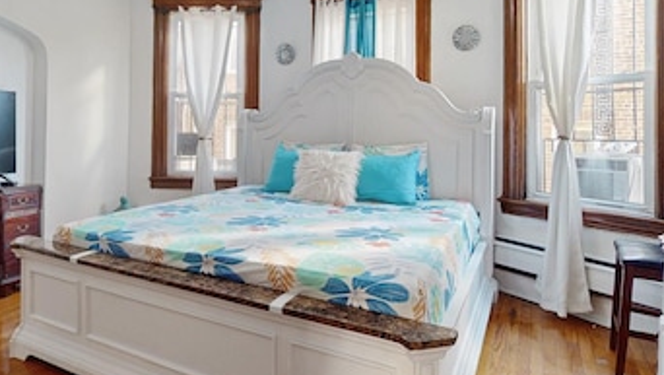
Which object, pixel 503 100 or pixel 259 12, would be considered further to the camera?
pixel 259 12

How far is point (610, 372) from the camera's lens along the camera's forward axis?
286 centimetres

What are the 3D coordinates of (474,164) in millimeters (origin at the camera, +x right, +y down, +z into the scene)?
(957, -182, 3783)

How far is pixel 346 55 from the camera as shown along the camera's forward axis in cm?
412

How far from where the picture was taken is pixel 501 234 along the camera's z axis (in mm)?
4008

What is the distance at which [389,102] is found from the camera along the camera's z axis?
400 centimetres

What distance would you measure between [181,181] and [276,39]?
1.61 m

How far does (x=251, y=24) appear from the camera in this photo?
468 cm

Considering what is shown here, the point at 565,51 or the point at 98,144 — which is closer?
the point at 565,51

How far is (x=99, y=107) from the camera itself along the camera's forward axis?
4410 mm

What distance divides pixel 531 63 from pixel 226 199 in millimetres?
2318

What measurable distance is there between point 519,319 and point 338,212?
135 centimetres

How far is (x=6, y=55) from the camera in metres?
3.67

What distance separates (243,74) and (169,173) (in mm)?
1188

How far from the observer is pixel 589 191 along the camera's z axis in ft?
11.9

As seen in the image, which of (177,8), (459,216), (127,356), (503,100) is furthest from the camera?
(177,8)

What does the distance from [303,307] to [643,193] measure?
249 centimetres

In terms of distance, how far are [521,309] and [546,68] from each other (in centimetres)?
158

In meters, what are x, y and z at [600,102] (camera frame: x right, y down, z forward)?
(1.65, -0.56, 3.50)

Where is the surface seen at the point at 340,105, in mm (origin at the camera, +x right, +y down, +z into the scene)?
(45, -662, 4124)

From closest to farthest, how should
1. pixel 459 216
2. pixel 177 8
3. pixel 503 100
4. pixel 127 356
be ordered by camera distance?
1. pixel 127 356
2. pixel 459 216
3. pixel 503 100
4. pixel 177 8

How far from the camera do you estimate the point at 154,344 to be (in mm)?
2198
